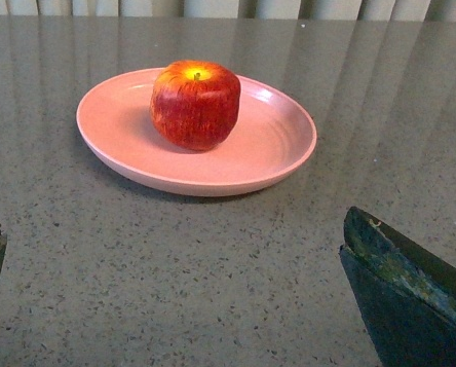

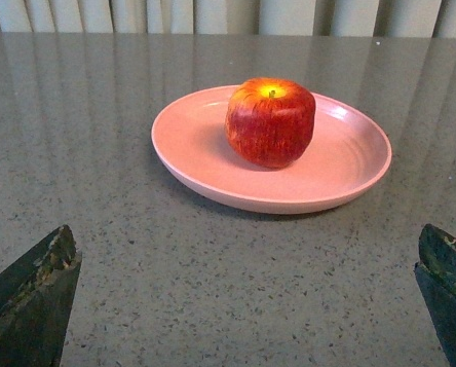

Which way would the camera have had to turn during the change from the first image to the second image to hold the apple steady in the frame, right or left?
right

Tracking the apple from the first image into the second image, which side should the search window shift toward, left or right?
right

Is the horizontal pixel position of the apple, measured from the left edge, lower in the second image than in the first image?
no

